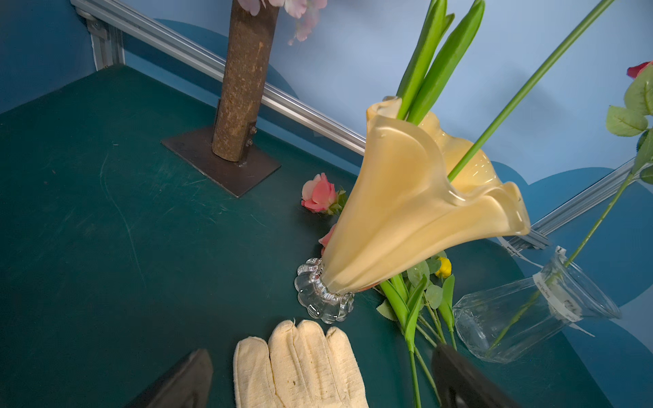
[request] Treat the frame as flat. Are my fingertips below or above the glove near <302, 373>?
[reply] Above.
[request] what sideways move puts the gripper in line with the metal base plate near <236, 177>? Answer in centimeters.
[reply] 13.5cm to the left.
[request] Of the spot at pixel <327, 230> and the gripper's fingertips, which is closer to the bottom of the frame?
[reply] The gripper's fingertips.
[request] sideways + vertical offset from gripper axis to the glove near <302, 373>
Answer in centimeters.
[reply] 2.0cm to the left; 14.3cm down.
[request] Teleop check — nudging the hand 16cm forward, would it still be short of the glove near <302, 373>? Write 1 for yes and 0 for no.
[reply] 0
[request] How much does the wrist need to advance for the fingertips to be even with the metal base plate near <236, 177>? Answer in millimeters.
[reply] 285mm.
